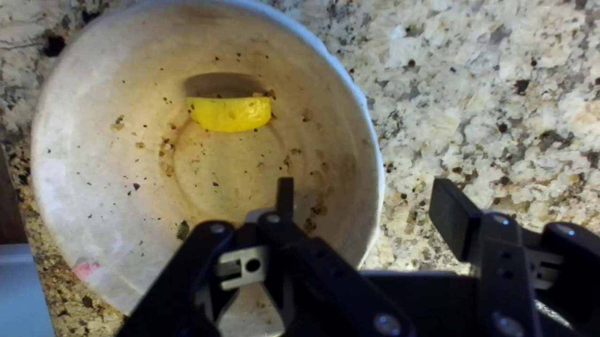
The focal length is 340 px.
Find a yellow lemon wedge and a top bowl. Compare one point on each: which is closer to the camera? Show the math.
Yellow lemon wedge: pixel (226, 115), depth ≈ 22.0 cm
Top bowl: pixel (138, 173), depth ≈ 24.5 cm
Depths: 22.0 < 24.5
Closer: yellow lemon wedge
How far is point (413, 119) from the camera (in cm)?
23.7
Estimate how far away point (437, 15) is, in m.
0.22
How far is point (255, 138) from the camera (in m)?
0.24
